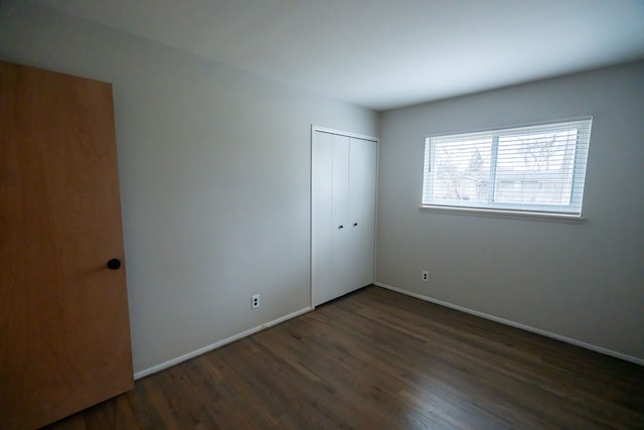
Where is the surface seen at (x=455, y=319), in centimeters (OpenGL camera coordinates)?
(147, -116, -306)

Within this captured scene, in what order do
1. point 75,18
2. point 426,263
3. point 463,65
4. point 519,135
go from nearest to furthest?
point 75,18 < point 463,65 < point 519,135 < point 426,263

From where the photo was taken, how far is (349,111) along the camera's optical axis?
345cm

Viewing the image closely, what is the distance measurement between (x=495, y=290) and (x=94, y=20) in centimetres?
409

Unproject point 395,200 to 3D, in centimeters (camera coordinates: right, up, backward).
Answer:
(101, 19, -380)

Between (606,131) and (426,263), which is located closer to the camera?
(606,131)

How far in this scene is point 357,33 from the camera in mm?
1835

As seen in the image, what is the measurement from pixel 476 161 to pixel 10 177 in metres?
3.80

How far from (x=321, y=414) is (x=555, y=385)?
175 cm

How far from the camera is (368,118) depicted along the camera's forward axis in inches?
146

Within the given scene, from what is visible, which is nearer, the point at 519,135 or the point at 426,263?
the point at 519,135

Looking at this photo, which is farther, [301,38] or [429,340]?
[429,340]

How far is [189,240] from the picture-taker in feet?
7.39

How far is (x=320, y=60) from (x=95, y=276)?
2229mm

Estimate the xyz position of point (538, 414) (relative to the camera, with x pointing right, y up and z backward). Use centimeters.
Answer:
(139, -128, -178)

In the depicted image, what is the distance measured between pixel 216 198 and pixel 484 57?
2.44 metres

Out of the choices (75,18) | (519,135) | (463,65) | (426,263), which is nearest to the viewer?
(75,18)

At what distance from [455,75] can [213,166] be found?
2297 mm

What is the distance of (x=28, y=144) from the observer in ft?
4.96

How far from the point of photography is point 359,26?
1753mm

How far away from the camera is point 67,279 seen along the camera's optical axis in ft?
5.47

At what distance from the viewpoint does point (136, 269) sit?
201 cm

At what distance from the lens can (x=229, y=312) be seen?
8.34 ft
